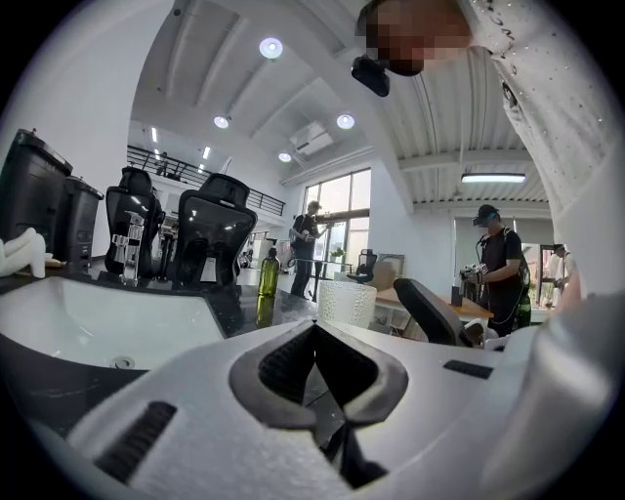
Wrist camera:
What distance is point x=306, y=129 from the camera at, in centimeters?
422.2 centimeters
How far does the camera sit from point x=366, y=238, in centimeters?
467.8 centimeters
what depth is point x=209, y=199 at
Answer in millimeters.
722 millimeters
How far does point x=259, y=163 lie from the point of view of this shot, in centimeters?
568.0 centimeters
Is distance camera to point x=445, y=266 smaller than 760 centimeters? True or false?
true
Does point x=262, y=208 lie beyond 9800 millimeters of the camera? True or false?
false
